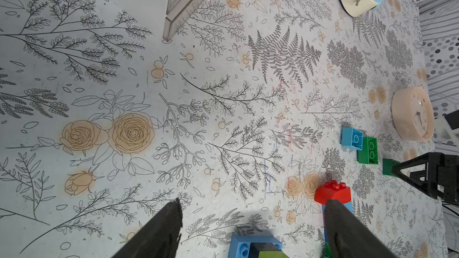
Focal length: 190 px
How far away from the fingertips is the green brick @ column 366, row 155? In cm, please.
33.4 cm
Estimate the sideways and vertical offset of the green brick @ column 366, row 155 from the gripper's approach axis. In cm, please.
right: 21.8 cm, then down: 14.9 cm
